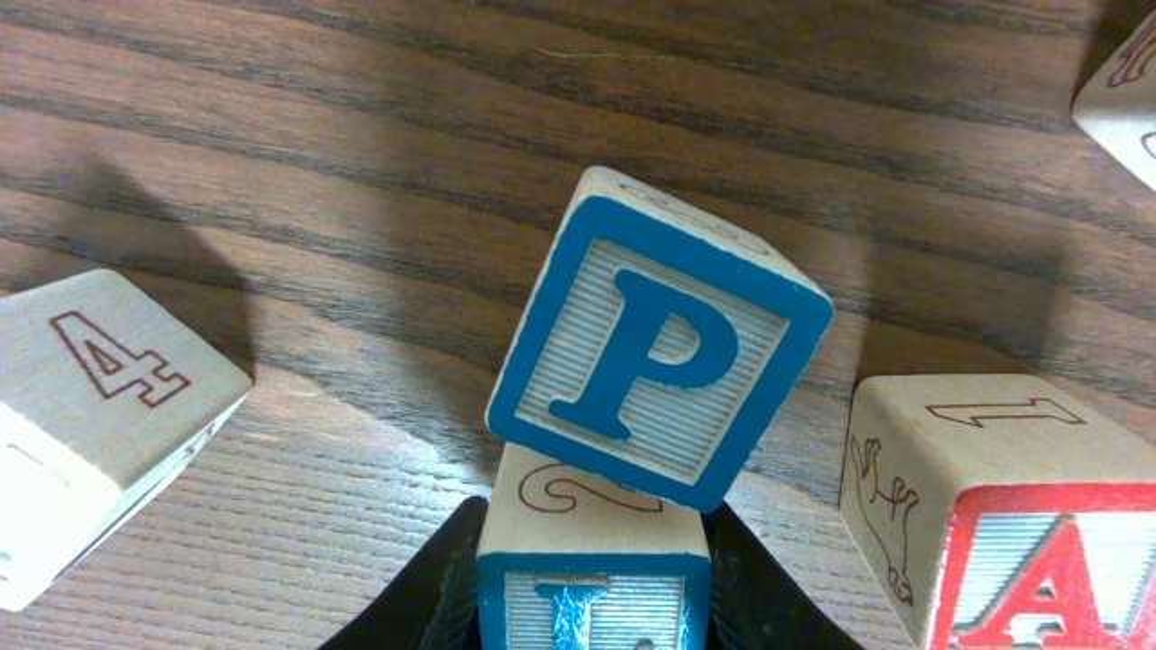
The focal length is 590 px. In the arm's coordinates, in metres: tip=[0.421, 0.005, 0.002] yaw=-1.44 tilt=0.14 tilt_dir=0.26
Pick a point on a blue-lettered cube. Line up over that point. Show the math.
Blue-lettered cube: at (591, 551)
Going straight down, the gripper lands at: (576, 533)
Gap right in the picture ≈ 0.002 m
Gap up in the picture ≈ 0.014 m, after correcting for the viewing angle (in raw pixels, the point is below the landing spot)
Picture right, in the arm's axes = (cos(yaw), sin(yaw)) = (cos(-1.44), sin(-1.44)) = (0.130, -0.991)
Picture up, in the arm's axes = (-sin(yaw), cos(yaw)) = (0.991, 0.130)
Move = gap right × picture right + gap up × picture up = 0.002 × (0.130, -0.991) + 0.014 × (0.991, 0.130) = (0.014, 0.000) m
Target = tip + move = (0.421, 0.005) + (0.014, 0.000) = (0.435, 0.005) m
Distance to move = √(0.014² + 0.000²) = 0.014 m
Lined up already (within 0.02 m)? 0.014 < 0.02, so yes
